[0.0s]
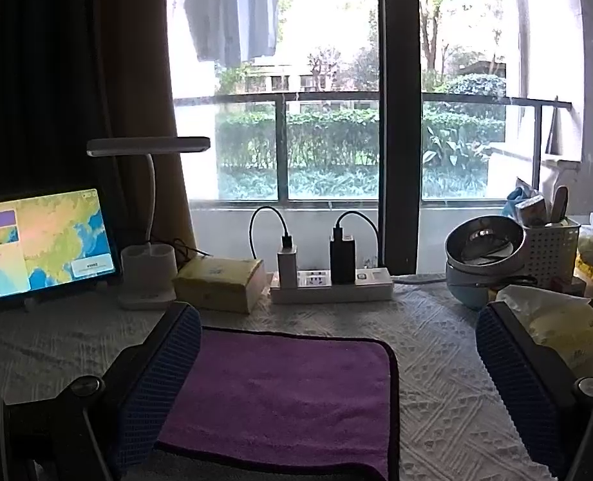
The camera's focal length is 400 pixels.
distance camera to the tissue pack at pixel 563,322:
14.4 inches.
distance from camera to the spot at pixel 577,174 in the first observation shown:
71.5 inches.
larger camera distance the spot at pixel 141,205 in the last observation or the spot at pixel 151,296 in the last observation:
The spot at pixel 141,205 in the last observation.
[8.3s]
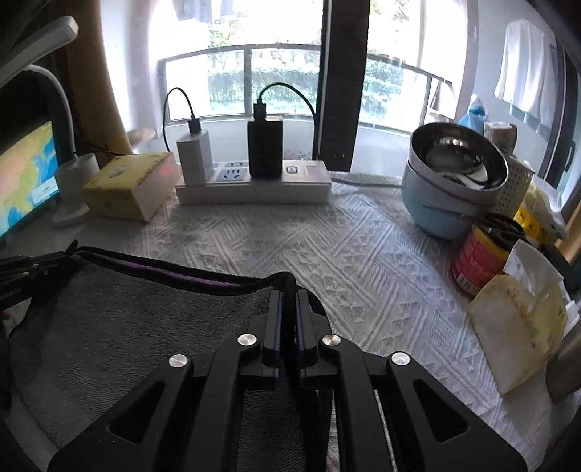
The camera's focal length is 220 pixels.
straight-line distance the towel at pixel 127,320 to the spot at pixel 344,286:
6.9 inches.
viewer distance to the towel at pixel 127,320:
5.1 inches.
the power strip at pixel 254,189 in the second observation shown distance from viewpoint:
9.8 inches.
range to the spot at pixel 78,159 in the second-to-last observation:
25.6 inches.
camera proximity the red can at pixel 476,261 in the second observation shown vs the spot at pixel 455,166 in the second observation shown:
The red can at pixel 476,261 in the second observation shown.
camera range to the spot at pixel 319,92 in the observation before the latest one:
29.2 inches.
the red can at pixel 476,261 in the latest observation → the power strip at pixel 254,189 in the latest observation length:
9.4 inches.
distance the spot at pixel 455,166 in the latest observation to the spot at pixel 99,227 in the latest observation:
17.1 inches.
